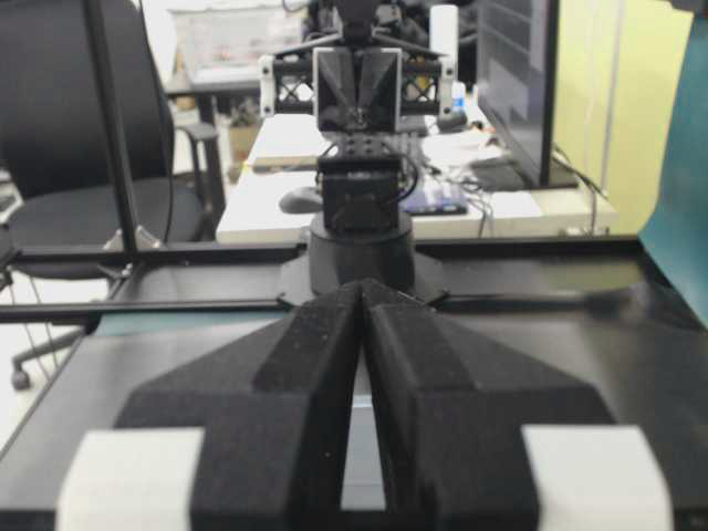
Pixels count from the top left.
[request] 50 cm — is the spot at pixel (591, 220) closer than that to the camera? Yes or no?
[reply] No.
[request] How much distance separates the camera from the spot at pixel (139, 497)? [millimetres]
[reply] ~80 mm.
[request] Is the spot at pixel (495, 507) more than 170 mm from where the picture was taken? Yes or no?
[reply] No.
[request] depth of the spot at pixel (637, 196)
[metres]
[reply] ~2.171 m.
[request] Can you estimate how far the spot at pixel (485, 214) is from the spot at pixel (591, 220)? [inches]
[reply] ~6.7 in.
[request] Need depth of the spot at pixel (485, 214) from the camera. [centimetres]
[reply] ~114.4 cm.
